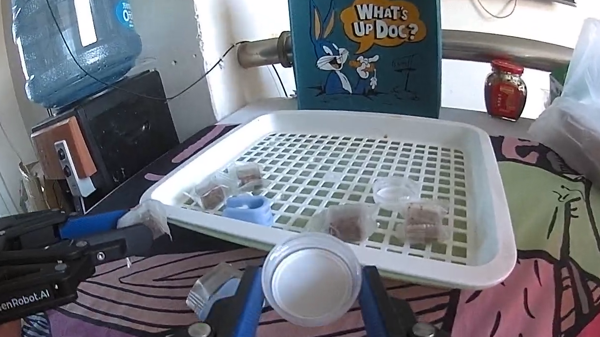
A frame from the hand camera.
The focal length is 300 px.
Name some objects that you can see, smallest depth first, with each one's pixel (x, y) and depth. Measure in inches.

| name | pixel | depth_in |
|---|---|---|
| clear plastic bag | [423, 223] | 7.8 |
| clear plastic bag | [353, 222] | 8.1 |
| blue plastic ring | [248, 208] | 9.7 |
| clear plastic bag | [248, 178] | 11.1 |
| white plastic tray | [312, 161] | 13.2 |
| red glass jar | [505, 93] | 16.4 |

